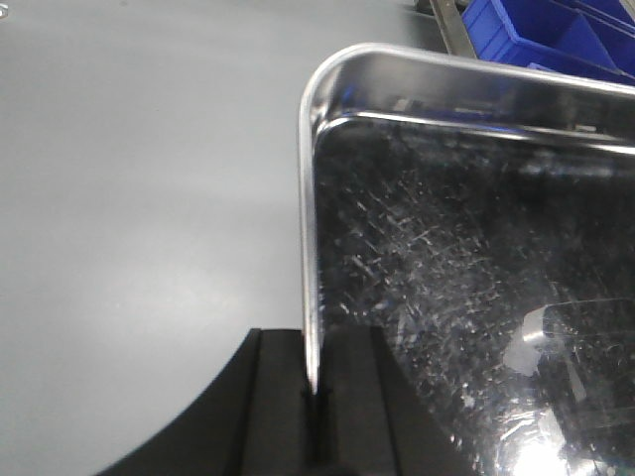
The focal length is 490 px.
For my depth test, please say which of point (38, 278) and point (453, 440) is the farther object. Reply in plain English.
That would be point (38, 278).
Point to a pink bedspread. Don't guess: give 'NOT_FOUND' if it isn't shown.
NOT_FOUND
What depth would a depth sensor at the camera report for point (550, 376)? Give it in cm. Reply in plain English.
22.0 cm, roughly.
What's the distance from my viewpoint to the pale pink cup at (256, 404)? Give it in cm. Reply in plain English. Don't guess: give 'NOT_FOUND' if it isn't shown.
NOT_FOUND
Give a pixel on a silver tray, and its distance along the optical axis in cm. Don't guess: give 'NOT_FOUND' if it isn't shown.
(467, 269), 23.5 cm
